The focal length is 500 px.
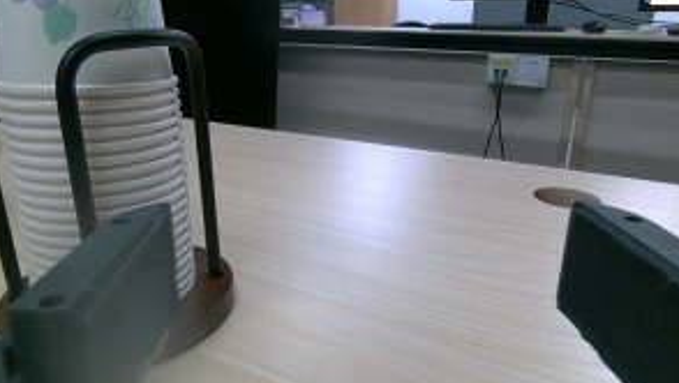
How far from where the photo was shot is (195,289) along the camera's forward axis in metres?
0.236

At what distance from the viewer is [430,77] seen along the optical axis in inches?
63.03

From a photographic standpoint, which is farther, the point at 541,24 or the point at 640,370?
the point at 541,24

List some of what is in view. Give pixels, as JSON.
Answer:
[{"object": "wire holder", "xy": [79, 151]}]

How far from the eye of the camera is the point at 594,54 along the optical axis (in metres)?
1.376

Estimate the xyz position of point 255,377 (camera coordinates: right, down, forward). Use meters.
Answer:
(-0.033, 0.073, 0.196)

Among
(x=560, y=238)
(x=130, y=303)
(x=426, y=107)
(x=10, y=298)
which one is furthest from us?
(x=426, y=107)

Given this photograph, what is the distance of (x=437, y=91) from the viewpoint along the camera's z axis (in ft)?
5.265

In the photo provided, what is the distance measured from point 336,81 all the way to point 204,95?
1.558 meters

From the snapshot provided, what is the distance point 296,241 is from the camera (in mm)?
318

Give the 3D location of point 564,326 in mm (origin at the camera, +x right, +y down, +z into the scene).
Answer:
(104, 62, 233)

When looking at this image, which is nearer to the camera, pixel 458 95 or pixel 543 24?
pixel 458 95

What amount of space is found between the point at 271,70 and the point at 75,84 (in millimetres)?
1378

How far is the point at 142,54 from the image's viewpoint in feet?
0.624

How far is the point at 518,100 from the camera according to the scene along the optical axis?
1520 millimetres

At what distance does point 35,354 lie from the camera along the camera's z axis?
6.1cm

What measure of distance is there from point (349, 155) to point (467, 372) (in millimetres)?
327

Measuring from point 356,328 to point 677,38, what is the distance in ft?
4.750
